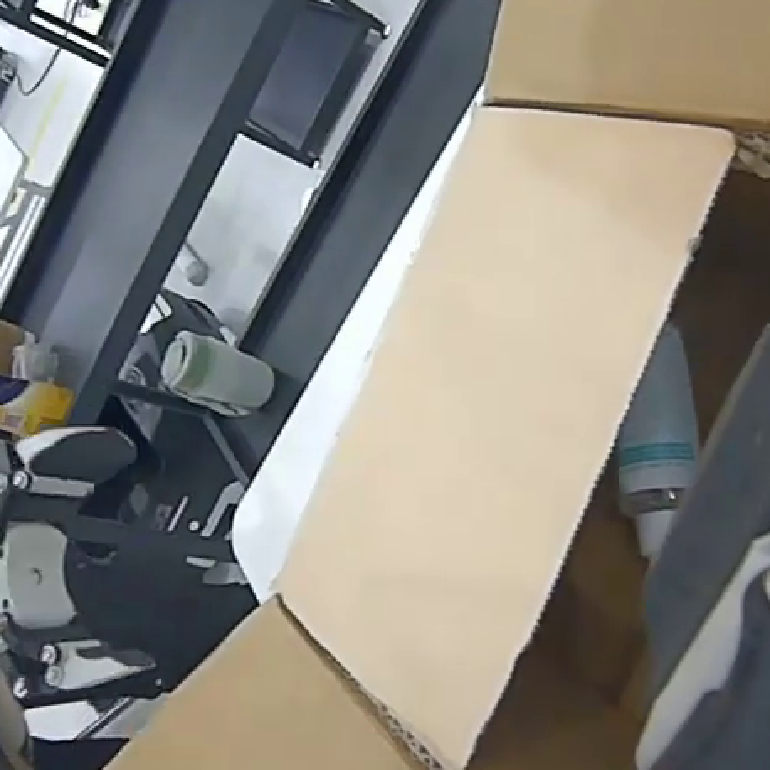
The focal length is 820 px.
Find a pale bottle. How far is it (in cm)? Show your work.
Position in the image: (664, 426)
Edges: (640, 549), (677, 330)
Size in pixels = √((677 − 640)² + (549 − 330)²) = 222 px
Actual size ≈ 10.2 cm
Depth = focal length × actual size ÷ size in pixels = 820 × 10.2 ÷ 222 = 37.7 cm
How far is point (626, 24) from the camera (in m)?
0.28
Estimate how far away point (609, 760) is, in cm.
32.0
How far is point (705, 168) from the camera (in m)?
0.25
